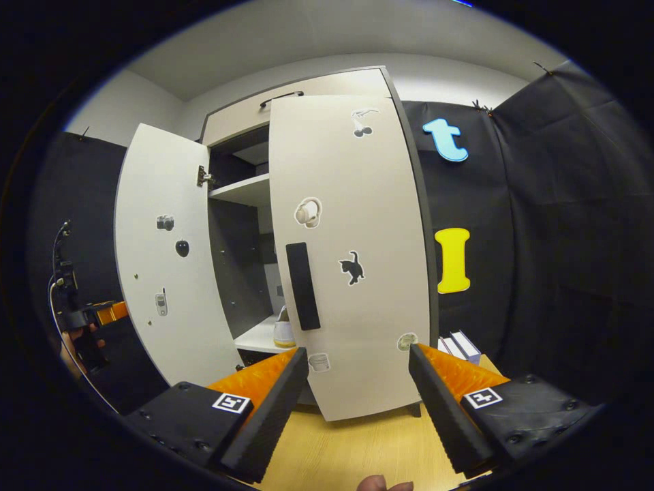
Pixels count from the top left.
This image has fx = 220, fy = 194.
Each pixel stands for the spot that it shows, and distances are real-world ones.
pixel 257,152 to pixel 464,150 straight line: 90.2 cm
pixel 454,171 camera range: 81.2 cm
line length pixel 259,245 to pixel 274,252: 6.4 cm
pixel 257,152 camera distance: 62.1 cm
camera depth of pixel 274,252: 76.1 cm
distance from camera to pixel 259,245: 76.0 cm
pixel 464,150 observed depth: 78.9 cm
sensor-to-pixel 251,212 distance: 73.0 cm
